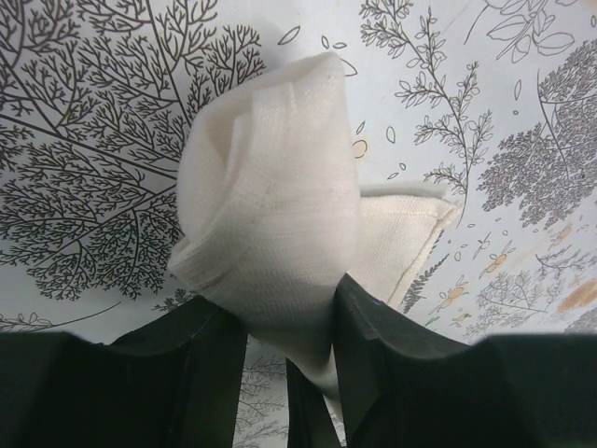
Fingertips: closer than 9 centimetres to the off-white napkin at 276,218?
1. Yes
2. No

1.

